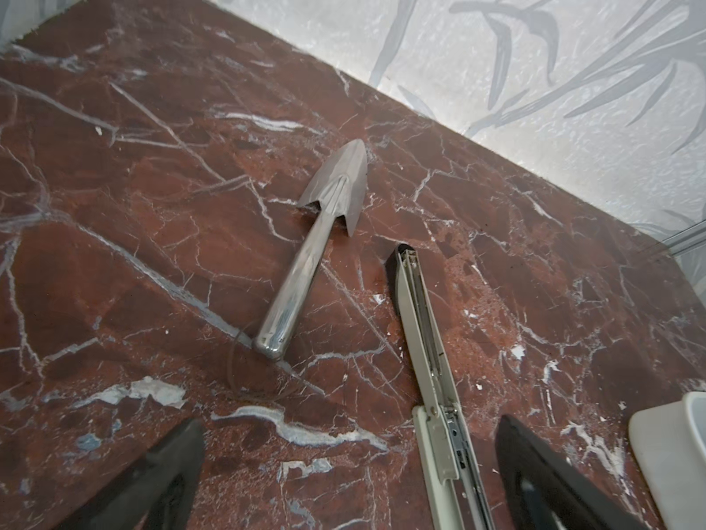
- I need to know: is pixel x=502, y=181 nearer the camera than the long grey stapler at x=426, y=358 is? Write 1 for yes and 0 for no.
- 0
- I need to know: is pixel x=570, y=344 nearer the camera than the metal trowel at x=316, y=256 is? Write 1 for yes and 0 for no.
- 0
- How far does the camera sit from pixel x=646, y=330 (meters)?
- about 0.471 meters
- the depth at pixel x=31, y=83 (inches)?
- about 9.7 inches
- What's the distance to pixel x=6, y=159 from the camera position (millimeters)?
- about 210 millimeters
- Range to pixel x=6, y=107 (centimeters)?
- about 22.8 centimeters
